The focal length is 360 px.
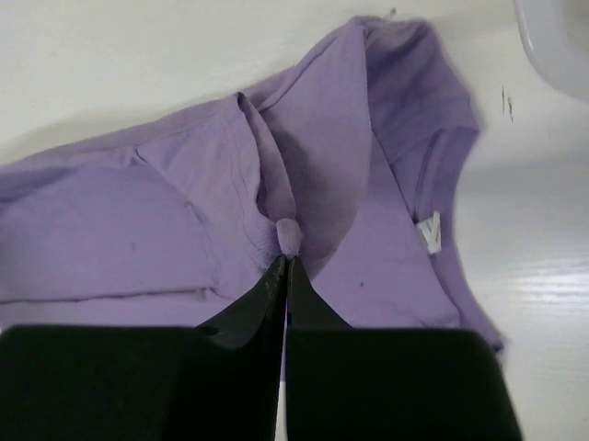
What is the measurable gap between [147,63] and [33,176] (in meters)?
0.20

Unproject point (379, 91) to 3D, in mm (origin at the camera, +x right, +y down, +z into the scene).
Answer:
(55, -91, 259)

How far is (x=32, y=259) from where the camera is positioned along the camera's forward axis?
467mm

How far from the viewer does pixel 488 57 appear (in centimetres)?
23.1

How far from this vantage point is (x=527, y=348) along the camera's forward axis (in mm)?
268

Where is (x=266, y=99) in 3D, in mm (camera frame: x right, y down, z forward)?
(-28, -92, 279)

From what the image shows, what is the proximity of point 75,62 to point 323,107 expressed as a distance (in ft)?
0.91

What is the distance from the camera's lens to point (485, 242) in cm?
26.0

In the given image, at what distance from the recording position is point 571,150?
0.23m

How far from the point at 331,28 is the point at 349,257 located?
6.98 inches

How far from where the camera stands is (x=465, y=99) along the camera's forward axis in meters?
0.24

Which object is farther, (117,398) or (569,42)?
(569,42)

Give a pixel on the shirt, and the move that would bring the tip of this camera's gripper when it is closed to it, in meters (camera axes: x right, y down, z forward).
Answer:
[185,221], offset (-0.110, -0.015, 0.207)

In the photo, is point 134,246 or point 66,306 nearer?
point 134,246

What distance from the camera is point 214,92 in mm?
308

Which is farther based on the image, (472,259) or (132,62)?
(132,62)

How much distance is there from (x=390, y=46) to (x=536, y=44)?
8.8cm

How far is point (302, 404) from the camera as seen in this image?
0.03 m
